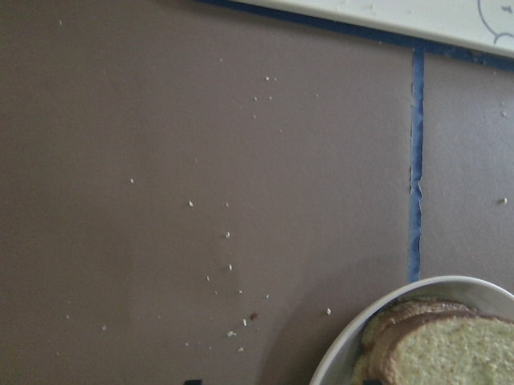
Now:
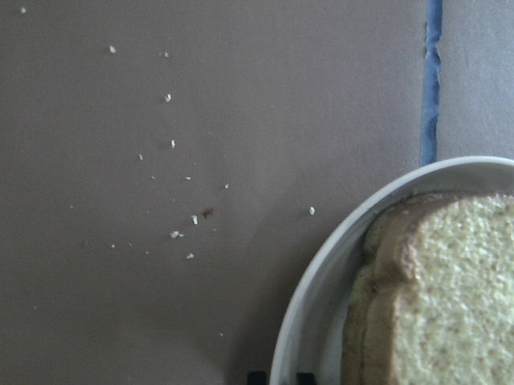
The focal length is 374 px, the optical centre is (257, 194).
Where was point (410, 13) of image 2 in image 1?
[399, 160]
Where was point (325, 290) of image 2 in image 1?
[338, 373]
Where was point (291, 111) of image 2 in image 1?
[313, 239]
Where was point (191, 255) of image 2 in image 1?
[241, 348]
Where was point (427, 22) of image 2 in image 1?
[411, 167]
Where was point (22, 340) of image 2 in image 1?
out of view
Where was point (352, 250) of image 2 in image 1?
[358, 342]
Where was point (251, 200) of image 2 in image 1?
[284, 305]
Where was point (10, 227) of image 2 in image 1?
[119, 333]
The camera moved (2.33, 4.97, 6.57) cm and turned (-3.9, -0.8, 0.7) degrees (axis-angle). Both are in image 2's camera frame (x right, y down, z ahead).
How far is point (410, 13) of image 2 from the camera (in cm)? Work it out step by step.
In image 1: (399, 160)
Lens distortion: small
Without the rotation = (399, 160) rotated by (3.9, 0.8, -0.7) degrees = (406, 132)
Shift in y = 132 − 13 = 119 px
Pixels from centre = 132 − 194 = -62 px
Depth = (focal length × move down − pixels from centre × move ahead) ÷ shift = (374 × 4.97 − (-62) × 6.57) ÷ 119 = (1858.78 − (-407.34)) ÷ 119 = 2266.12 ÷ 119 = 19.0 cm
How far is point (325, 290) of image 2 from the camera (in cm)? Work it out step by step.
In image 1: (338, 373)
Lens distortion: small
Without the rotation = (338, 373) rotated by (3.9, 0.8, -0.7) degrees = (343, 342)
Shift in y = 342 − 290 = 52 px
Pixels from centre = 342 − 194 = 148 px
Depth = (focal length × move down − pixels from centre × move ahead) ÷ shift = (374 × 4.97 − 148 × 6.57) ÷ 52 = (1858.78 − 972.36) ÷ 52 = 886.42 ÷ 52 = 17.0 cm
